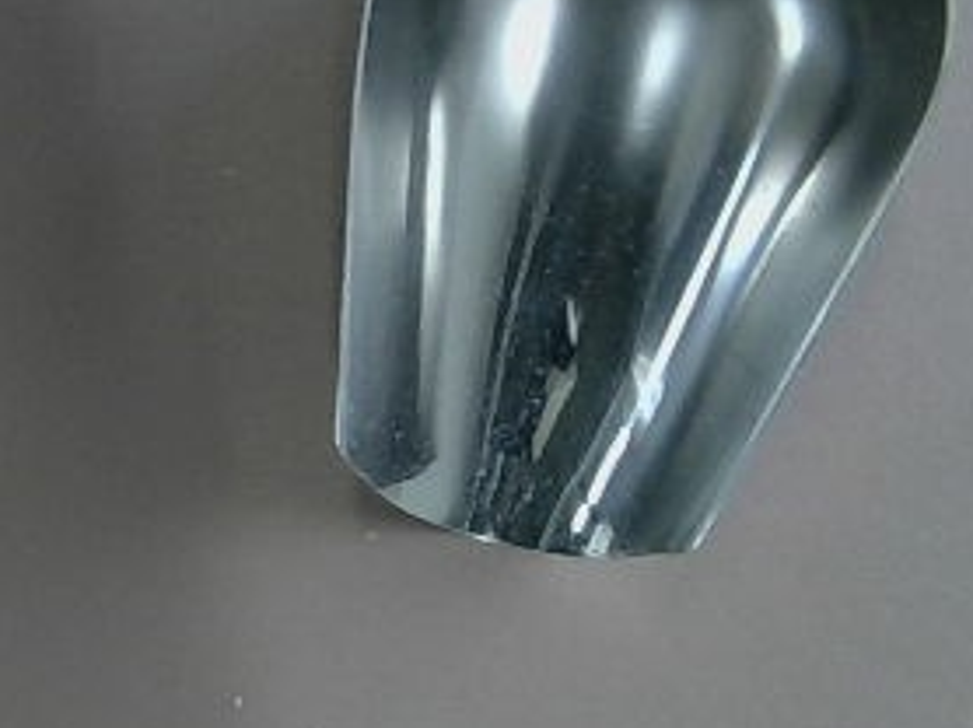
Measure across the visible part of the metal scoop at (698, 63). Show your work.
Physical size ≈ 9.5 cm
Edge pixels: (369, 19), (928, 95)
Size in the image = √((928 − 369)² + (95 − 19)²) = 564 px
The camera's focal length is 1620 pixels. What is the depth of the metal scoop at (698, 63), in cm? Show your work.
Distance = focal length × physical size / size in the image = 1620 × 9.5 / 564 = 27.3 cm
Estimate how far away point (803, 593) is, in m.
0.32
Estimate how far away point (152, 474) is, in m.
0.33
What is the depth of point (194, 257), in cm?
32.4
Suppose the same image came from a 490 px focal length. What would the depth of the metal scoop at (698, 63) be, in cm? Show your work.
Distance = focal length × physical size / size in the image = 490 × 9.5 / 564 = 8.3 cm
